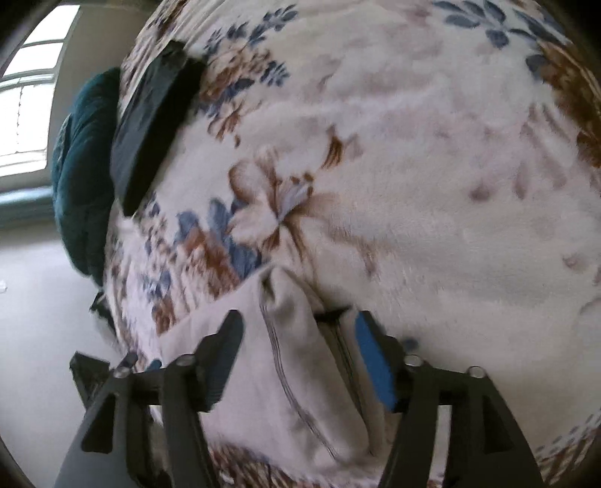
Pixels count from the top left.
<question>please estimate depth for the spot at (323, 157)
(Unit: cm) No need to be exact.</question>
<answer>13</answer>
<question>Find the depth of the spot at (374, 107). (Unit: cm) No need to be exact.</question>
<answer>11</answer>
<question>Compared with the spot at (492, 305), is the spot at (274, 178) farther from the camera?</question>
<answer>Yes.</answer>
